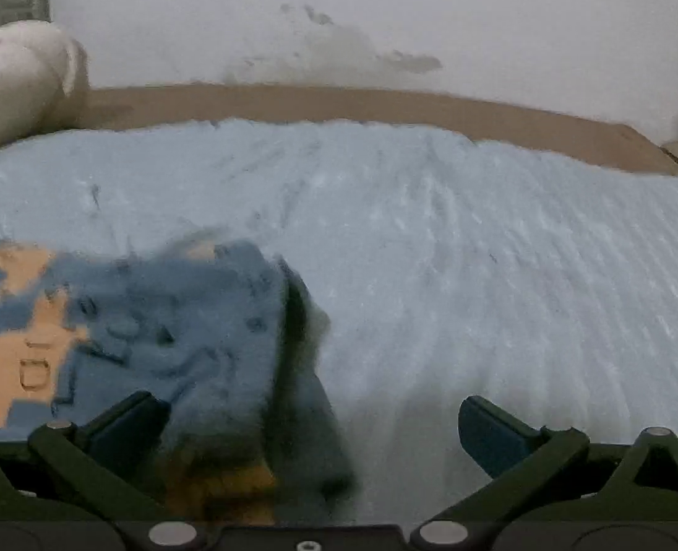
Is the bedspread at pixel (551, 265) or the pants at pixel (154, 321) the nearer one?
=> Comparing the bedspread at pixel (551, 265) and the pants at pixel (154, 321), the smaller distance from the camera belongs to the pants.
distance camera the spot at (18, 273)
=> The camera sees the spot at (18, 273) at a depth of 20.2 centimetres.
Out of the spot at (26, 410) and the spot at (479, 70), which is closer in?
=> Checking the spot at (26, 410) against the spot at (479, 70), the one with less depth is the spot at (26, 410).
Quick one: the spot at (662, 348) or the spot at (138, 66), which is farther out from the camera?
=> Ranking the spot at (138, 66) and the spot at (662, 348) by depth, the farther comes out as the spot at (138, 66).
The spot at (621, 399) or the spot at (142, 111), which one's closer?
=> Of the spot at (142, 111) and the spot at (621, 399), the shallower in depth is the spot at (621, 399).
